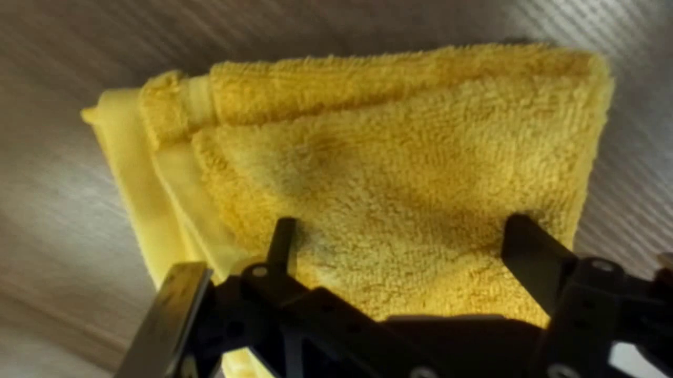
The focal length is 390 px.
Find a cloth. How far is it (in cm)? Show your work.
Location: (410, 167)
Endpoints: (111, 168), (587, 186)
Size in pixels = √((587 - 111)² + (186 - 168)²) = 476 px
True size ≈ 18.3 cm
Distance from the camera = focal length × true size / size in pixels = 390 × 18.3 / 476 = 15.0 cm
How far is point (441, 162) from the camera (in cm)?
14.5
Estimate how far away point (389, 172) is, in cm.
14.7
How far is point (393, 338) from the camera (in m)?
0.077
